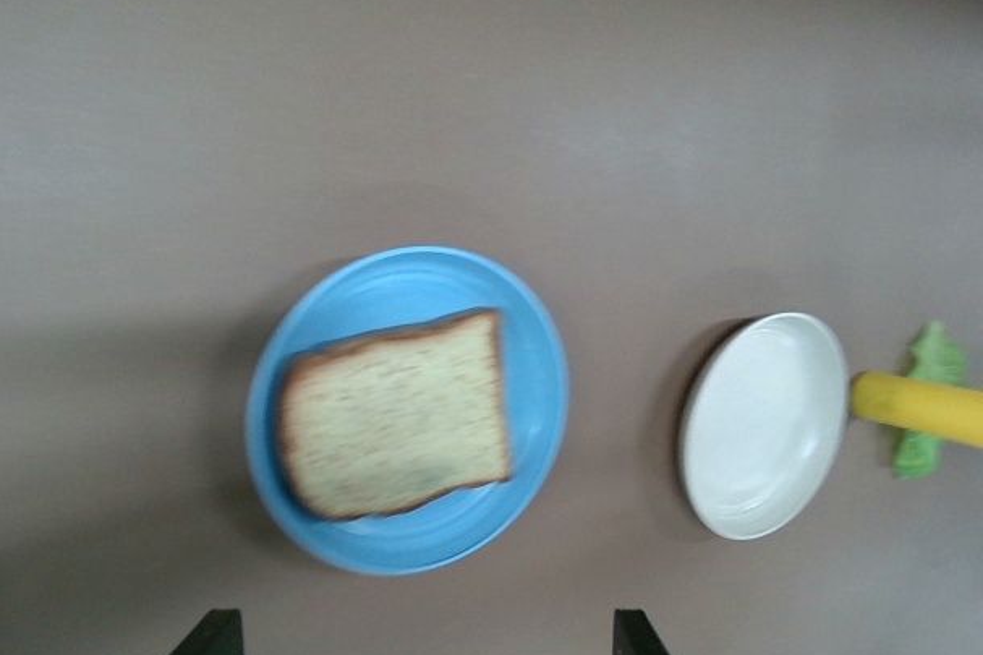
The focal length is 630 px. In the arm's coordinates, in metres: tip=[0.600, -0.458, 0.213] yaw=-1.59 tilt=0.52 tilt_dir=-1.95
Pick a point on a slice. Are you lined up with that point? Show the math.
Slice: at (391, 422)
Where the gripper would land: (271, 415)
Offset right in the picture: about 0.066 m
Offset up in the picture: about -0.014 m
Picture right, in the arm's axes = (cos(yaw), sin(yaw)) = (cos(-1.59), sin(-1.59)) = (-0.019, -1.000)
Picture up, in the arm's axes = (-sin(yaw), cos(yaw)) = (1.000, -0.019)
Move = offset right * picture right + offset up * picture up = 0.066 * (-0.019, -1.000) + (-0.014) * (1.000, -0.019) = (-0.015, -0.066) m
Target = tip + move = (0.600, -0.458) + (-0.015, -0.066) = (0.585, -0.524) m
Distance to move = sqrt((-0.015)^2 + (-0.066)^2) = 0.068 m
Lined up (within 0.02 m)? 0.068 >= 0.02, so no
